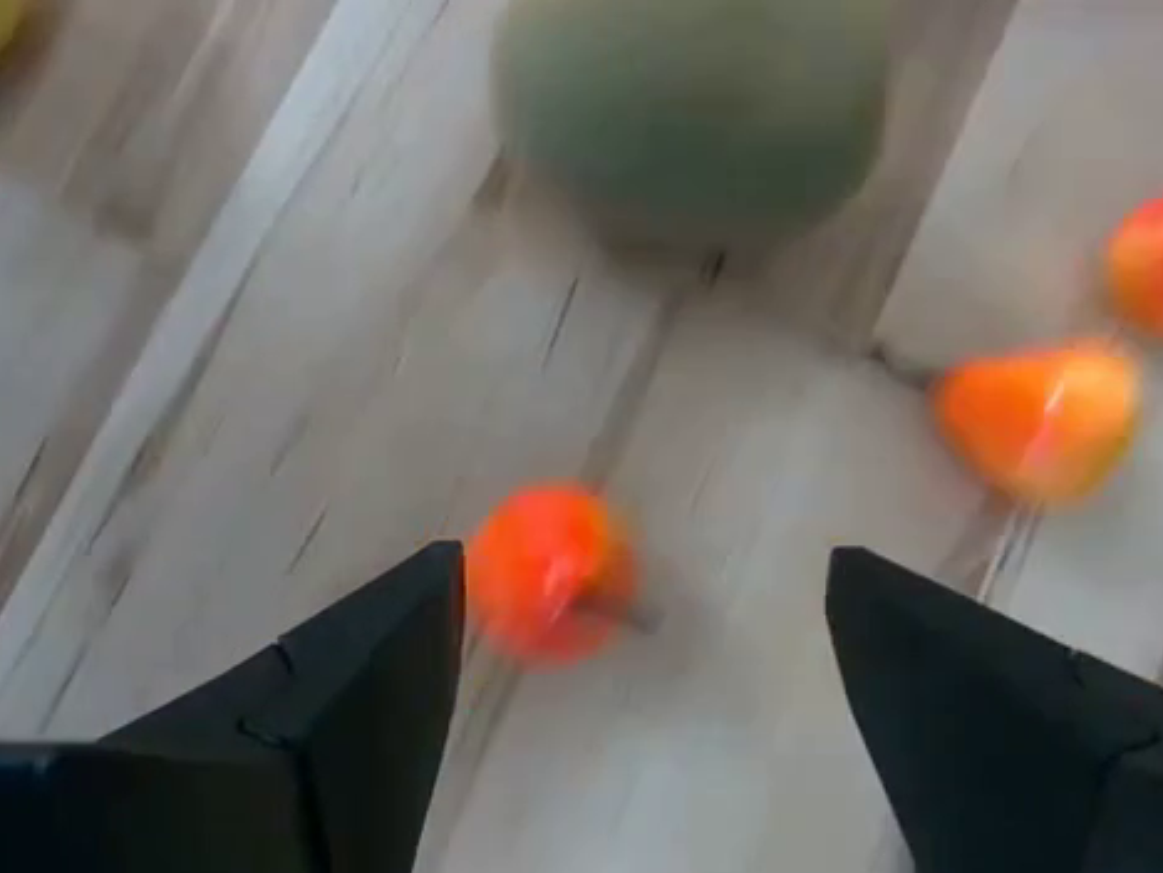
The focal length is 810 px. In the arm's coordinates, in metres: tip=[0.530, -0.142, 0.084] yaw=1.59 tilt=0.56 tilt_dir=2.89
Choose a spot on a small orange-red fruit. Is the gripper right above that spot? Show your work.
Small orange-red fruit: at (549, 571)
Going straight down, the gripper lands at: (611, 595)
Error right in the image: about -0.010 m
Error up in the image: about 0.004 m
Image right, in the arm's axes = (cos(yaw), sin(yaw)) = (cos(1.59), sin(1.59)) = (-0.019, 1.000)
Image up, in the arm's axes = (-sin(yaw), cos(yaw)) = (-1.000, -0.019)
Move = error right * image right + error up * image up = -0.010 * (-0.019, 1.000) + 0.004 * (-1.000, -0.019) = (-0.004, -0.010) m
Goal = tip + move = (0.530, -0.142) + (-0.004, -0.010) = (0.526, -0.152) m
Distance to move = sqrt((-0.004)^2 + (-0.010)^2) = 0.011 m
Lined up (within 0.02 m)? 0.011 < 0.02, so yes
